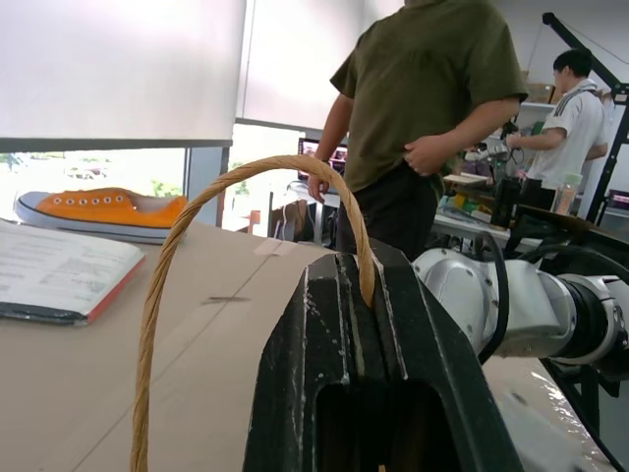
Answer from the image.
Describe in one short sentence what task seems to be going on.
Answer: A robot gripper seems to be grasping a tan, rope-like handle, perhaps to lift or move what it belongs to.
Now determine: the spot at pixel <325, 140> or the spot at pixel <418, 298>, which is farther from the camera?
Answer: The spot at pixel <325, 140>
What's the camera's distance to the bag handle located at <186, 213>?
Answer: Approximately 0.093 m
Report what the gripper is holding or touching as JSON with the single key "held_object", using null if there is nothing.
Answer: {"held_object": "curved tan rope-like handle"}
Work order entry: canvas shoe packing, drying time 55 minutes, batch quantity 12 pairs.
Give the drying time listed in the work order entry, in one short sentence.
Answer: The listed drying time is 55 minutes.
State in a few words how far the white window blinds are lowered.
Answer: partly lowered
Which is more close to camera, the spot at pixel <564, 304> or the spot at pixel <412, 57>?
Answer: The spot at pixel <564, 304>
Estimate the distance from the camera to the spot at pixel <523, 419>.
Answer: Approximately 0.357 m
